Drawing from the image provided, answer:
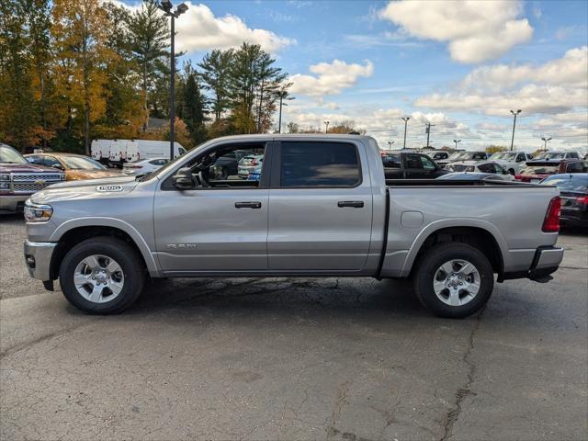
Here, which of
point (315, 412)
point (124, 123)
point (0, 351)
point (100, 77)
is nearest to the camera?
point (315, 412)

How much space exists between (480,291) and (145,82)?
57420mm

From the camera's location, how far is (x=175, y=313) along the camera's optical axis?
5.03 meters

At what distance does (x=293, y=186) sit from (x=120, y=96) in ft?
112

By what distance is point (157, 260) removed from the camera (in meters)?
4.85

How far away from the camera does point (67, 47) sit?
28.0 metres

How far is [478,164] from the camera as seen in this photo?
2194 centimetres

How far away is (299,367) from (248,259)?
140cm

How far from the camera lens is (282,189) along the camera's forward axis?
481 cm

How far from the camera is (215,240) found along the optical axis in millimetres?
4793

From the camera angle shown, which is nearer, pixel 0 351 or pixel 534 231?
pixel 0 351

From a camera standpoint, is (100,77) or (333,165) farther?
(100,77)

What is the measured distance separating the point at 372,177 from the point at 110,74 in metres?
32.1

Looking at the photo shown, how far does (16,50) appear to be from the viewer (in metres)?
26.1

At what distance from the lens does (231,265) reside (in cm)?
488

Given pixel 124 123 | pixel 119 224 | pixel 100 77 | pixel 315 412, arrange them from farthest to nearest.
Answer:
pixel 124 123, pixel 100 77, pixel 119 224, pixel 315 412

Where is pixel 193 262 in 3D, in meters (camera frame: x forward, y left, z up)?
(4.87, 1.04, -0.43)

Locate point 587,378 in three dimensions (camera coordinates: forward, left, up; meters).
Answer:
(3.73, -2.33, -1.26)

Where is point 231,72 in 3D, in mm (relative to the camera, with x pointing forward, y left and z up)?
(58938, 7915, 18661)

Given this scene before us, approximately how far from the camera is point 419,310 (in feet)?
17.5

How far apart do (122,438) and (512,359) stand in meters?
3.18

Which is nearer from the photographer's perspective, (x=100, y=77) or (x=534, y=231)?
(x=534, y=231)

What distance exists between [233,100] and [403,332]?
57.8 meters
